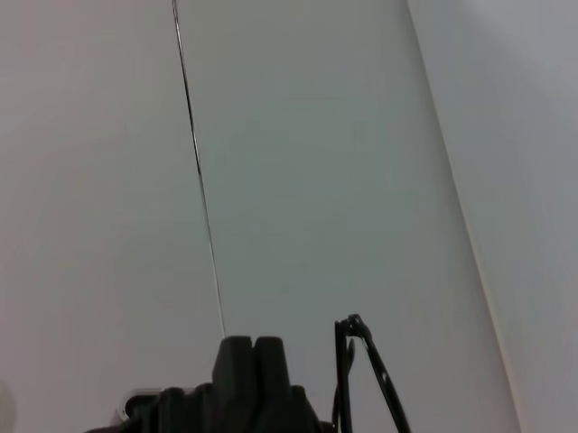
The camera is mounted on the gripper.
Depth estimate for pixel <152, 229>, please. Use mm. 758 mm
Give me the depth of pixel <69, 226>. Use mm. 739 mm
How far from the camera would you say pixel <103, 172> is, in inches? 30.2 in
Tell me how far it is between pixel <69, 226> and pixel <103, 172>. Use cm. 8.8 cm
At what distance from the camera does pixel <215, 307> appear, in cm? 74.9 cm
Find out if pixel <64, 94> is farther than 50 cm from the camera yes
